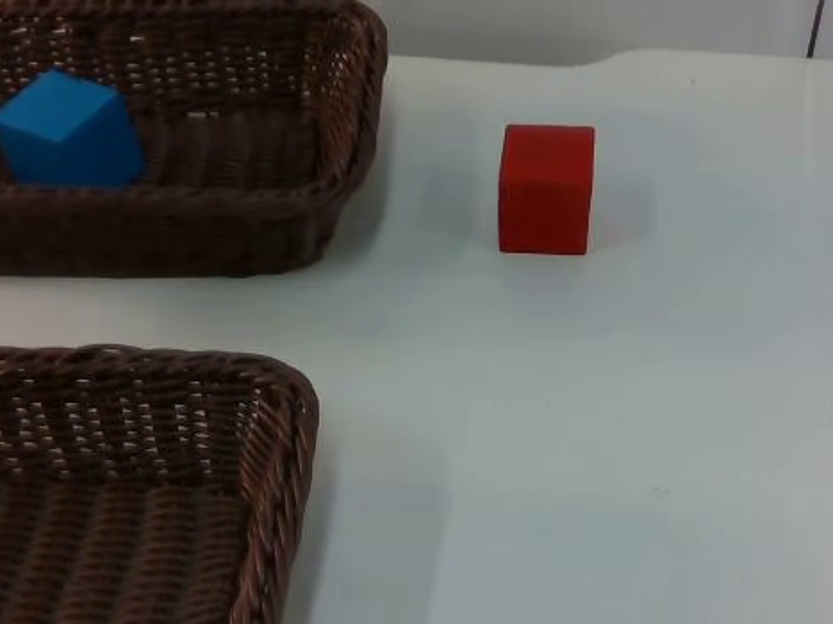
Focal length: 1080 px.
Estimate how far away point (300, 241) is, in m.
0.566
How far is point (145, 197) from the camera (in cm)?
52.9
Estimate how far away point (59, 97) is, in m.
0.583
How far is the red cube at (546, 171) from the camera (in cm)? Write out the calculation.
True size ≈ 6.6 cm
Opposite edges: (543, 254), (549, 127)
Apparent size = √((549 - 543)² + (254 - 127)²) = 127 px
Depth = focal length × true size / apparent size = 1080 × 6.6 / 127 = 56.1 cm
